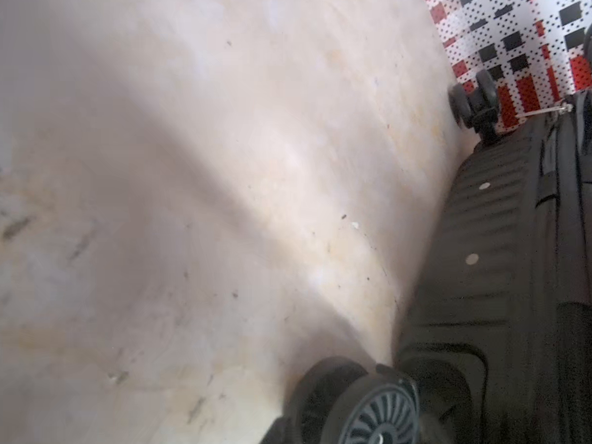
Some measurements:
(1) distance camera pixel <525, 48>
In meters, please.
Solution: 0.419
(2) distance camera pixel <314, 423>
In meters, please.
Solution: 0.150
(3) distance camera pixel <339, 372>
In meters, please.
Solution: 0.164
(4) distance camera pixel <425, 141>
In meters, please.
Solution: 0.324
